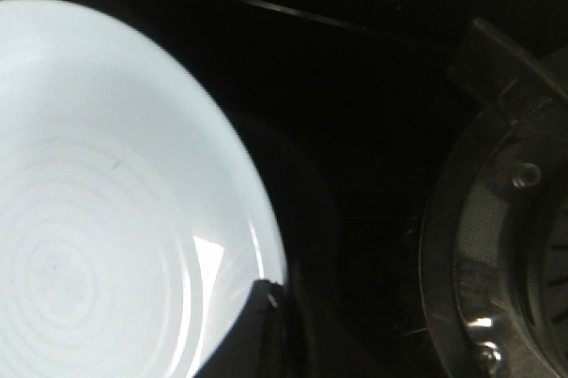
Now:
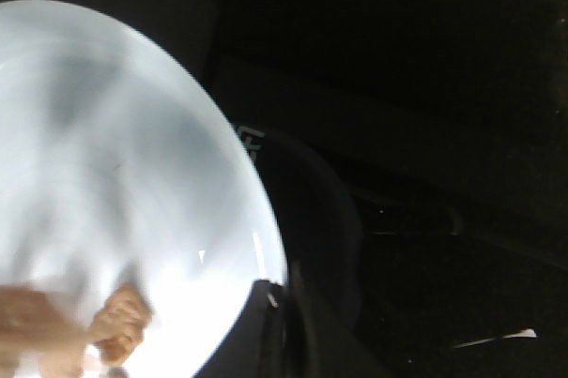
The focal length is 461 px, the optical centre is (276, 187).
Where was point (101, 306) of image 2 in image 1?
out of view
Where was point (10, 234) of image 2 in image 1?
out of view
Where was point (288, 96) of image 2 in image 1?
hidden
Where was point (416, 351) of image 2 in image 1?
out of view
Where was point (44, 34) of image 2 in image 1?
out of view
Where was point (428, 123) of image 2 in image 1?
hidden
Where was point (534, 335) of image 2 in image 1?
out of view
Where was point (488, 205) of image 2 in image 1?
out of view
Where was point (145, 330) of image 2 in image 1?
out of view
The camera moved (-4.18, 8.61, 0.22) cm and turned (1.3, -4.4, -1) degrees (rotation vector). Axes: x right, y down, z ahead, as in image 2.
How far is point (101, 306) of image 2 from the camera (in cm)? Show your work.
Same point in image 1: out of view, so can't triangulate
Estimated depth ≈ 15.8 cm
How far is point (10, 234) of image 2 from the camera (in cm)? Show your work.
Same point in image 1: out of view, so can't triangulate
Estimated depth ≈ 17.0 cm
